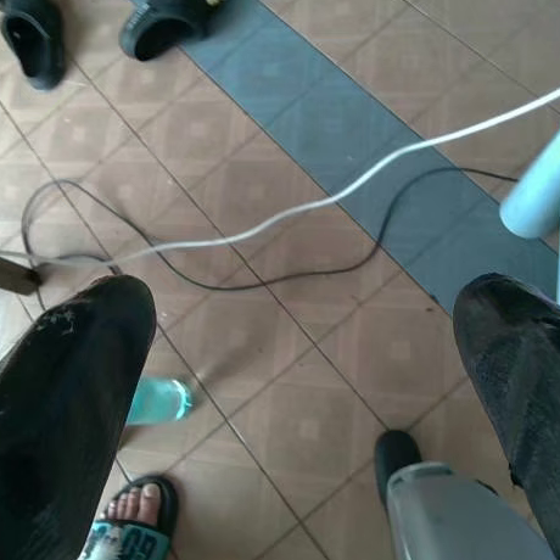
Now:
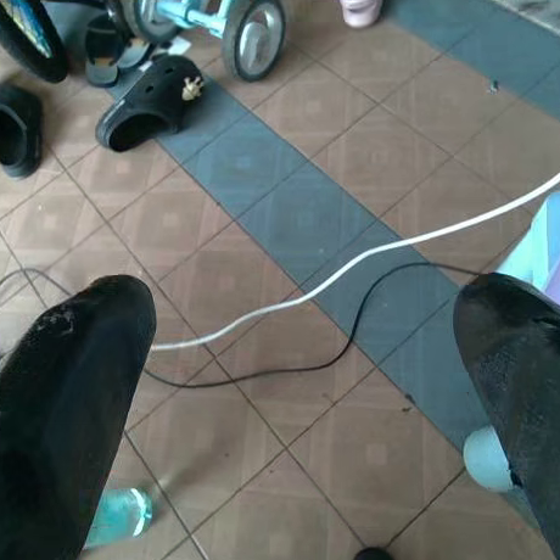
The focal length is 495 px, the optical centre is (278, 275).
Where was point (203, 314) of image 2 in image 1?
[234, 221]
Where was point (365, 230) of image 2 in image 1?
[394, 137]
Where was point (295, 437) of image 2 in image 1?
[323, 335]
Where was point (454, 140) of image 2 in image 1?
[488, 42]
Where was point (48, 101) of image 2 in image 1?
[67, 9]
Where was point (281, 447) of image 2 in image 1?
[311, 343]
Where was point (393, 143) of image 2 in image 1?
[425, 46]
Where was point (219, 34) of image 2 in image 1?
out of view
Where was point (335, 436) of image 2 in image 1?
[361, 334]
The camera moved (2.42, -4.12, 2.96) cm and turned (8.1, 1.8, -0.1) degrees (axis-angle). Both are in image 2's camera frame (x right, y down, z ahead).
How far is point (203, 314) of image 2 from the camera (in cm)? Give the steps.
In image 1: (234, 221)
Lens distortion: small
Without the rotation = (234, 221) rotated by (-8.1, -1.8, 0.1) degrees = (219, 291)
Disparity in y = 291 - 314 = -23 px
Pixels from centre = 291 - 275 = 16 px
Depth = (focal length * move down - pixels from centre * move ahead) / disparity = (495 * (-4.12) - 16 * 2.96) / (-23) = (-2039.4 - 47.36) / (-23) = -2086.76 / (-23) = 90.7 cm
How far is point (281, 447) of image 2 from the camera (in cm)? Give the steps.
In image 1: (311, 343)
Lens distortion: small
Without the rotation = (311, 343) rotated by (-8.1, -1.8, 0.1) degrees = (296, 416)
Disparity in y = 416 - 447 = -31 px
Pixels from centre = 416 - 275 = 141 px
Depth = (focal length * move down - pixels from centre * move ahead) / disparity = (495 * (-4.12) - 141 * 2.96) / (-31) = (-2039.4 - 417.36) / (-31) = -2456.76 / (-31) = 79.3 cm
